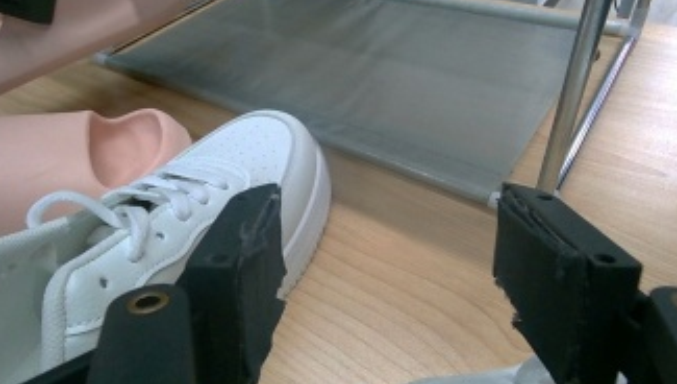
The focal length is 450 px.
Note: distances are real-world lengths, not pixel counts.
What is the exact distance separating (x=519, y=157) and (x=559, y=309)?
0.249 metres

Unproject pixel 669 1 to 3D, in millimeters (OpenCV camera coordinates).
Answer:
(1289, -741, 1711)

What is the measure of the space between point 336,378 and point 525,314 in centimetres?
15.0

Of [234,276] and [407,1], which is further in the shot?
[407,1]

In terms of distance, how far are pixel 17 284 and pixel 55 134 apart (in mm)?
139

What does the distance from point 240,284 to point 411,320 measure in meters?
0.175

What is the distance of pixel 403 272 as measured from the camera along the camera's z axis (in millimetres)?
255

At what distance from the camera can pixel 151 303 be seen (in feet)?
0.230

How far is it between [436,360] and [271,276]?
0.500ft

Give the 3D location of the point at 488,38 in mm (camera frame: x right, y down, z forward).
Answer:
(143, -145, 425)

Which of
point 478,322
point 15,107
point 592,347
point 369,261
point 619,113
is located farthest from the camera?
point 15,107

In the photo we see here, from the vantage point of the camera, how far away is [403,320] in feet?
0.767

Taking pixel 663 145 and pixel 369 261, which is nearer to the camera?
pixel 369 261

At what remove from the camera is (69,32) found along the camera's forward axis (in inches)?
13.02

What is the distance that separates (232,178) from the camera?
226mm

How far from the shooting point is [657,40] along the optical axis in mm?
391

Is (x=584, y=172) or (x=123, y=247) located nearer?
(x=123, y=247)

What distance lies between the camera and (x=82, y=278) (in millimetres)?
148

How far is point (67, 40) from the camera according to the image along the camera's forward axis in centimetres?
33.1

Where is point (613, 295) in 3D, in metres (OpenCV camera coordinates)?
(0.043, 0.016, 0.069)

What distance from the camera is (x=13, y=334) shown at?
0.187 meters

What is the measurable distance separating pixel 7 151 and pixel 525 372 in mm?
292

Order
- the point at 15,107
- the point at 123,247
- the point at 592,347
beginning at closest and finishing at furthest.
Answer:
the point at 592,347, the point at 123,247, the point at 15,107
